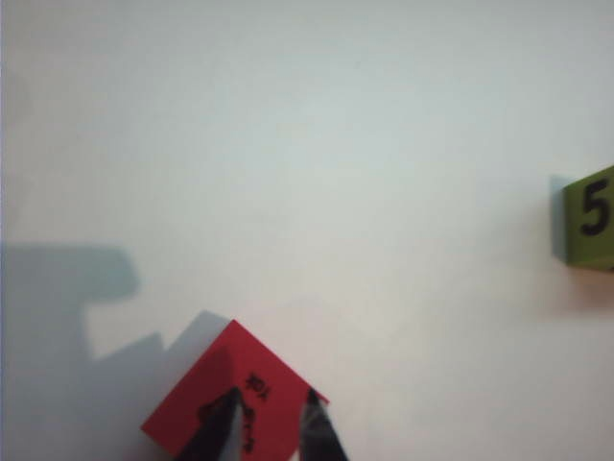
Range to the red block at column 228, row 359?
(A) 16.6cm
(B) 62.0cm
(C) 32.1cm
A
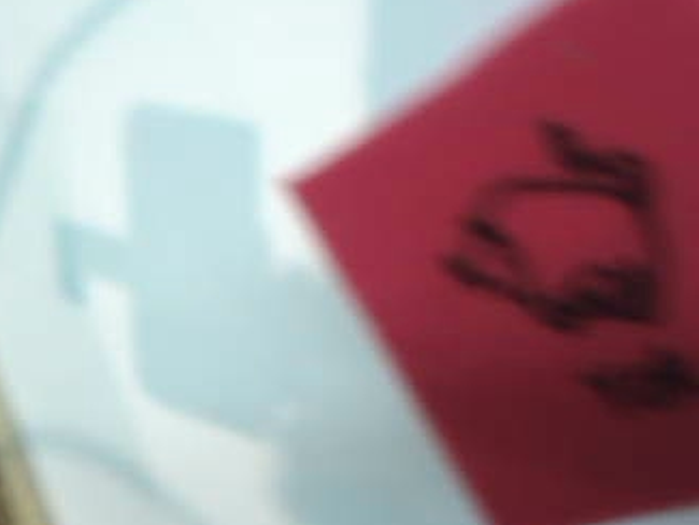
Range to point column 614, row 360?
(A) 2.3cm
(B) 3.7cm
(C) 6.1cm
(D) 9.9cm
D
